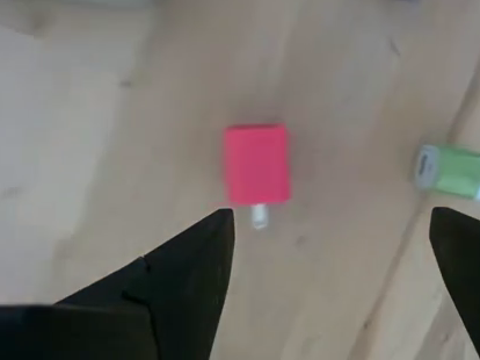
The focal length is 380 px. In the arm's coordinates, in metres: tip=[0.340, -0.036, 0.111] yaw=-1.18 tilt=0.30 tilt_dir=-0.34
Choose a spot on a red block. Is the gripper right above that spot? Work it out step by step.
Red block: at (255, 143)
Spot straight below the gripper: (283, 171)
Gap right in the image: about -0.014 m
Gap up in the image: about 0.014 m
Image right, in the arm's axes = (cos(yaw), sin(yaw)) = (cos(-1.18), sin(-1.18)) = (0.381, -0.925)
Image up, in the arm's axes = (-sin(yaw), cos(yaw)) = (0.925, 0.381)
Move = gap right * image right + gap up * image up = -0.014 * (0.381, -0.925) + 0.014 * (0.925, 0.381) = (0.008, 0.018) m
Target = tip + move = (0.340, -0.036) + (0.008, 0.018) = (0.348, -0.018) m
Length of the move = sqrt(0.008^2 + 0.018^2) = 0.01970 m
Lined up (within 0.02 m)? 0.01970 < 0.02, so yes
